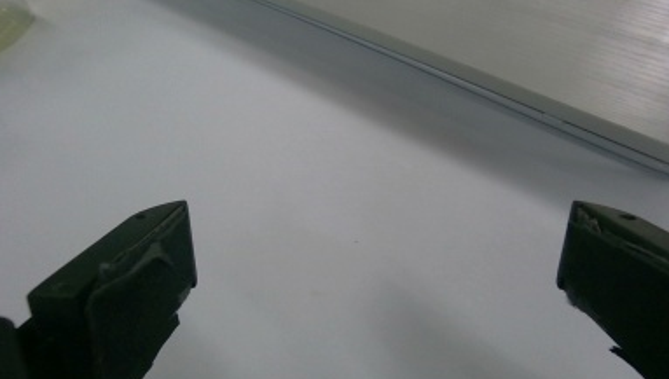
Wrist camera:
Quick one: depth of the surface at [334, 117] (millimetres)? Approx. 212 mm
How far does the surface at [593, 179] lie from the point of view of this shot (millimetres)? Approx. 170 mm
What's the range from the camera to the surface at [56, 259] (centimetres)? Approx. 18.2 cm
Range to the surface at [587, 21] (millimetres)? Approx. 209 mm
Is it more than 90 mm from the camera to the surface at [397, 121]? Yes
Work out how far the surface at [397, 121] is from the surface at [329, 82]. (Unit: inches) Approx. 2.0 in
